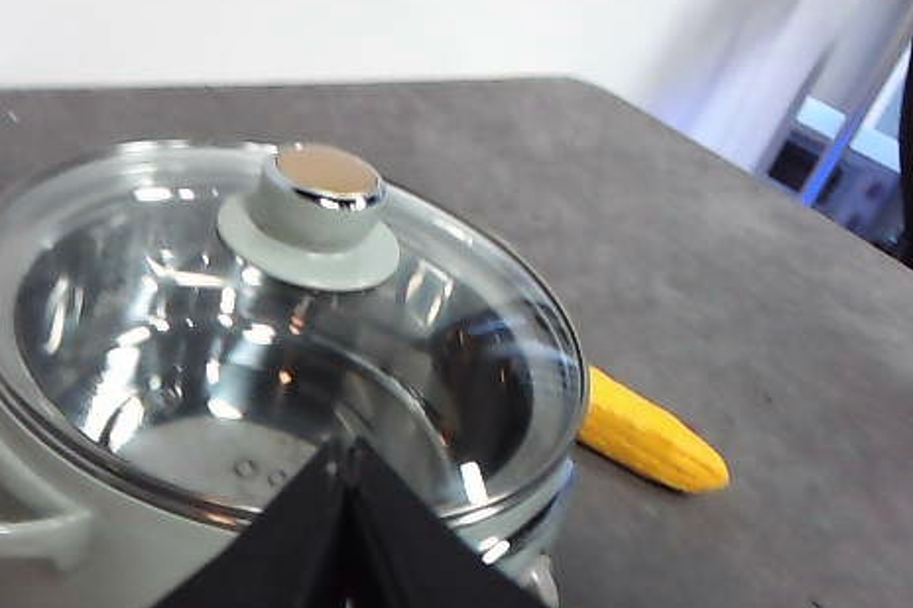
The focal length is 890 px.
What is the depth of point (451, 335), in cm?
39.7
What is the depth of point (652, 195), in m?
0.885
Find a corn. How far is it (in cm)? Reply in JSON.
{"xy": [650, 435], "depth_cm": 50.7}
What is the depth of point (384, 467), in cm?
11.6
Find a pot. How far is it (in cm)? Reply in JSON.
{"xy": [77, 571], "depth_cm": 27.3}
